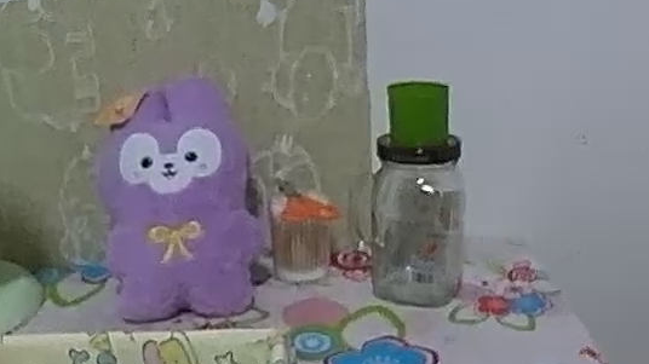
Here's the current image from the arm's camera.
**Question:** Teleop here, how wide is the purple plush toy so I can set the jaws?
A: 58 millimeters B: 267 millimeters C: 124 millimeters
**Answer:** C

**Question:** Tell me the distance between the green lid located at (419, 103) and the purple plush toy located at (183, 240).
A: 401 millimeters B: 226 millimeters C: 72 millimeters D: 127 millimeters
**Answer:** B

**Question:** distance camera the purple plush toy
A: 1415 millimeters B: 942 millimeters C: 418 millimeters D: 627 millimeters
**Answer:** D

